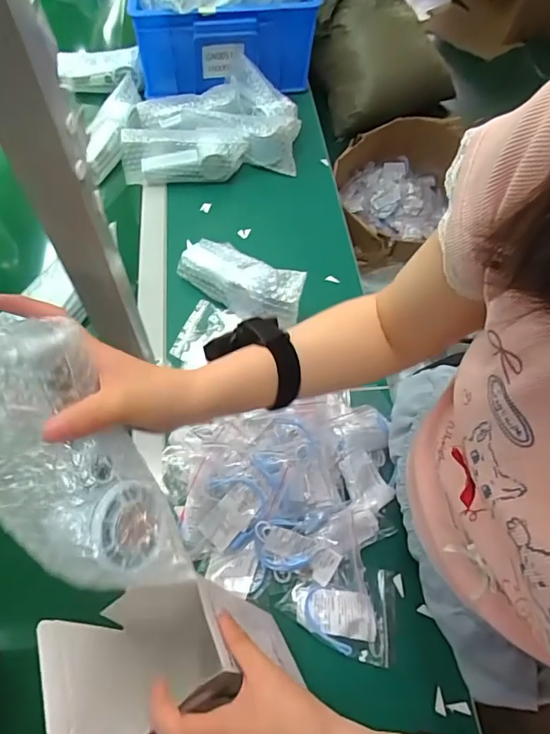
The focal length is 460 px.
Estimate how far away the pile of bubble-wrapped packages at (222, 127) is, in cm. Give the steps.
Endpoints: (121, 131), (300, 130)
Physical size ≈ 32.8 cm
Apparent size = √((300 − 121)² + (131 − 130)²) = 179 px
Distance from the camera = focal length × physical size / apparent size = 460 × 32.8 / 179 = 84.3 cm
